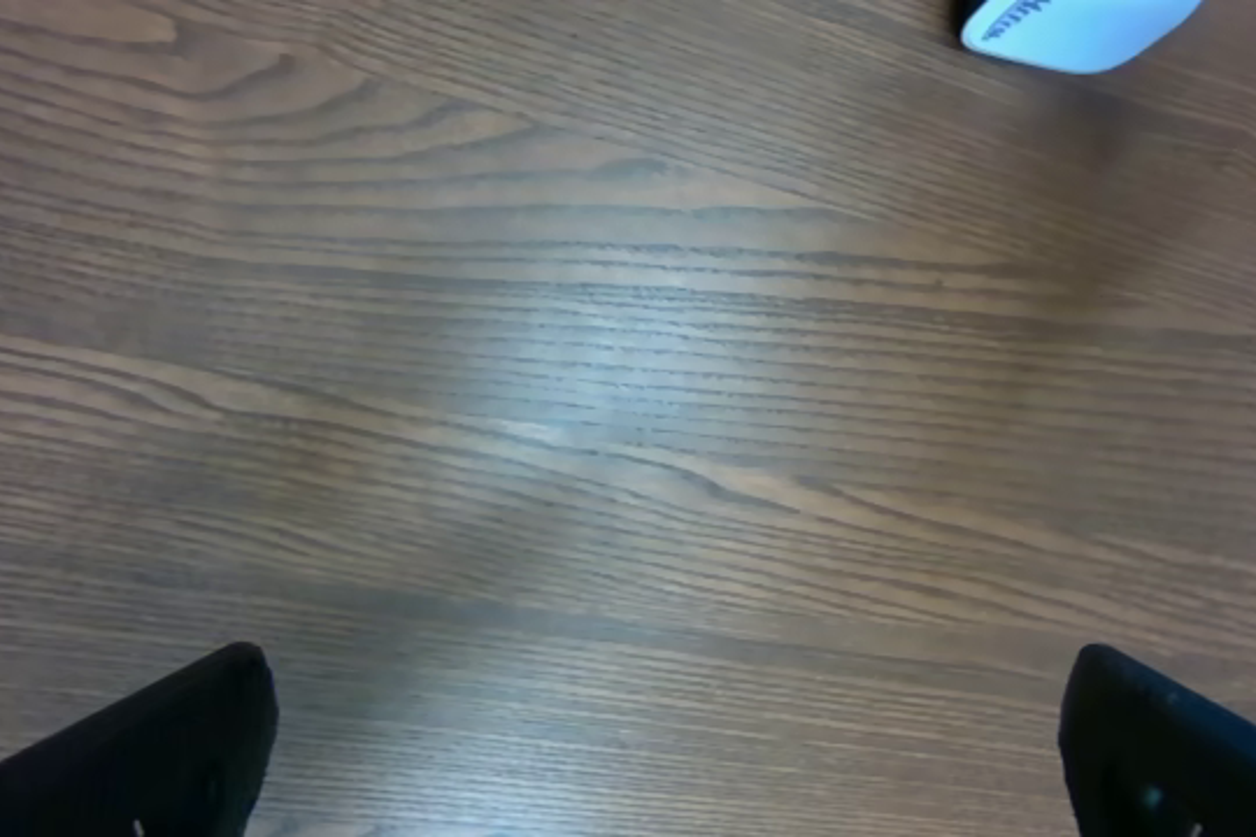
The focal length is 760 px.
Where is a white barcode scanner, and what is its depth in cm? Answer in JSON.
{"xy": [1073, 36], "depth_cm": 32.8}
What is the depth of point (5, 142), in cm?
25.7
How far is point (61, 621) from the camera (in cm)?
26.3
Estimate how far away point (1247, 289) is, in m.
0.40
